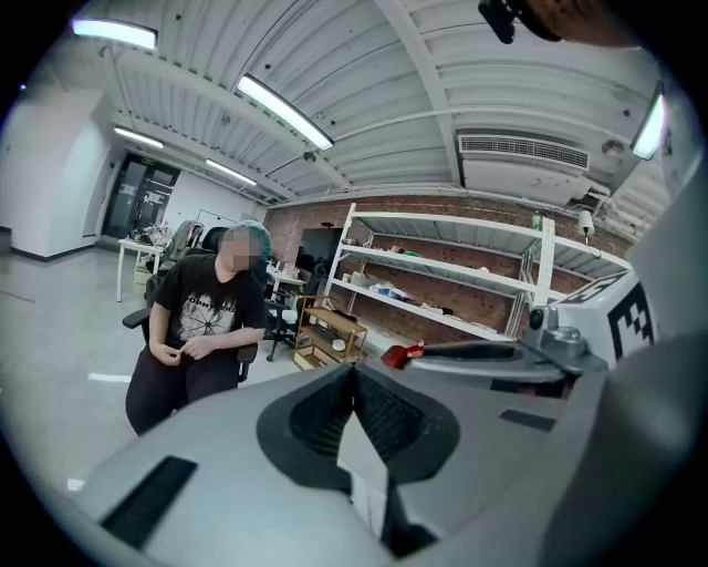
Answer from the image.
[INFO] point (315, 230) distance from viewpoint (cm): 265
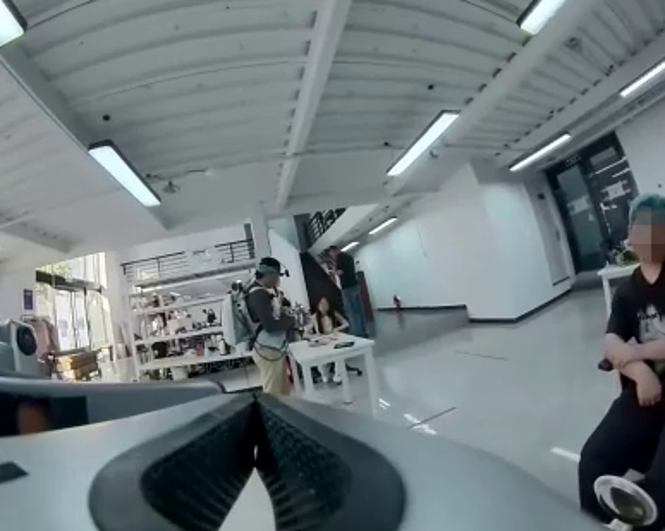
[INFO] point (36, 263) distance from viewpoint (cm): 275
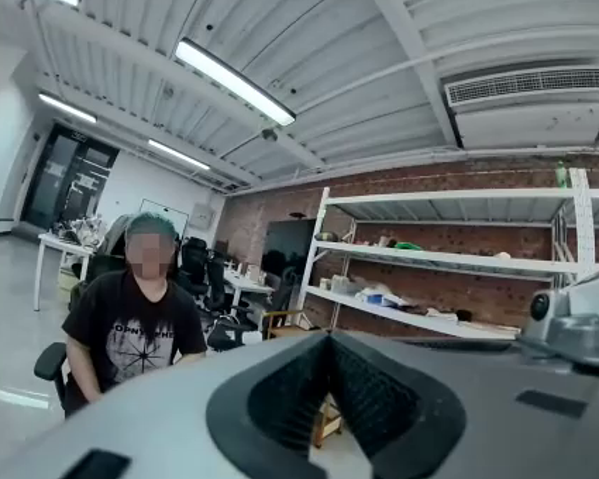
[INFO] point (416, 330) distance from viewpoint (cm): 166
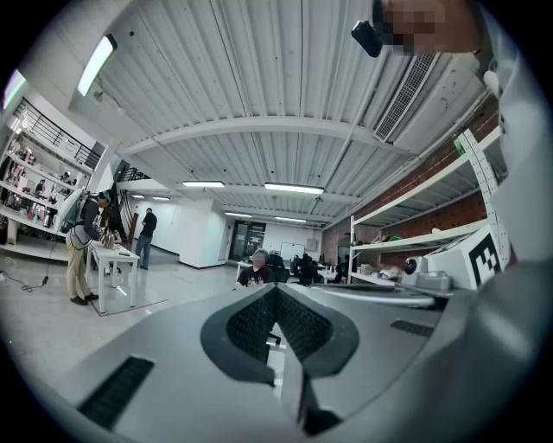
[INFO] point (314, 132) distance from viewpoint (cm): 142
